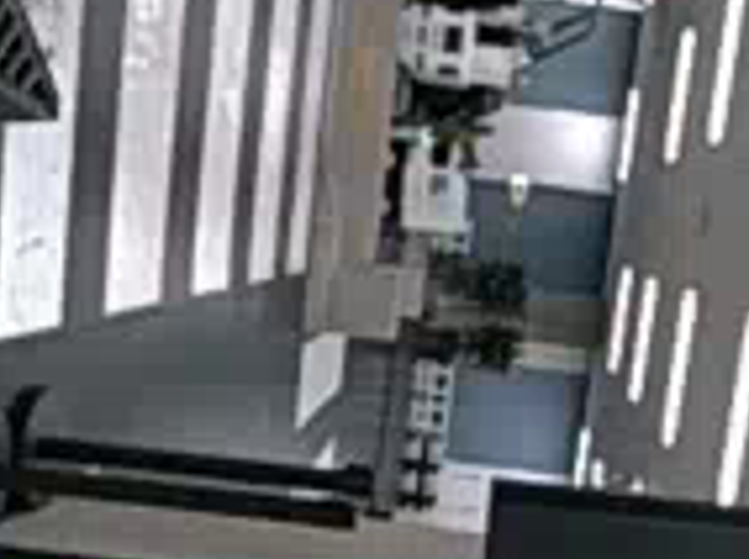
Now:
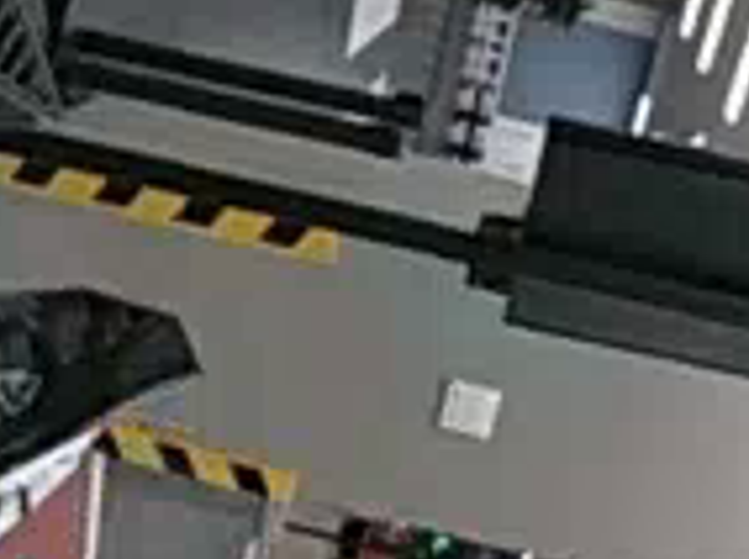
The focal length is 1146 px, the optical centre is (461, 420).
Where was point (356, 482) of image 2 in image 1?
out of view
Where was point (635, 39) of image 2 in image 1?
[568, 376]
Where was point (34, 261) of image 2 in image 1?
out of view
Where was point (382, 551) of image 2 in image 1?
out of view
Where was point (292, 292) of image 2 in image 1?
out of view
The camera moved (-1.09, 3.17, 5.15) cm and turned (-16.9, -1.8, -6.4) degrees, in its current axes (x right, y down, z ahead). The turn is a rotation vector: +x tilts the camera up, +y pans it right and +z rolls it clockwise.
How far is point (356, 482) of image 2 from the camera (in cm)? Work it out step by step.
Same point in image 1: out of view, so can't triangulate
Depth by eye ~ 266.5 cm
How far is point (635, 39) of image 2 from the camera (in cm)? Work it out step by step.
Same point in image 1: (568, 376)
Lens distortion: small
With the camera's turn undone = (568, 376) rotated by (16.9, 1.8, 6.4) degrees = (636, 39)
Shift in x = 636 - 635 = 1 px, too small to triangulate
Depth by eye ~ 1185.5 cm
